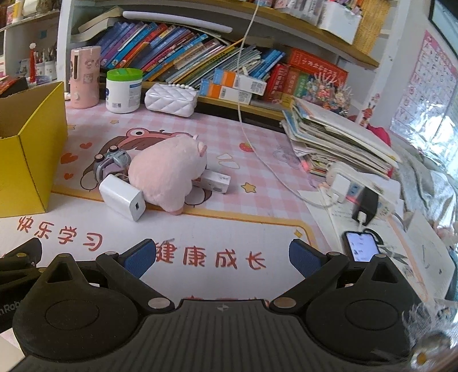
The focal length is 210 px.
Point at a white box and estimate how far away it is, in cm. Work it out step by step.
Pixel: (216, 183)
Opposite edges: (209, 190), (215, 171)
Size in pixels = sqrt((215 - 209)^2 + (190 - 171)^2) = 20 px
Actual size ≈ 3.0 cm
Distance from the camera = focal length * actual size / size in pixels = 210 * 3.0 / 20 = 31.5 cm
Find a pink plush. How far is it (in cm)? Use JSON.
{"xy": [169, 177], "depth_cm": 23.5}
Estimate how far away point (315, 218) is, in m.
0.335
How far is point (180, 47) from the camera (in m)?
0.495
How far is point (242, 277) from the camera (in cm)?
22.8
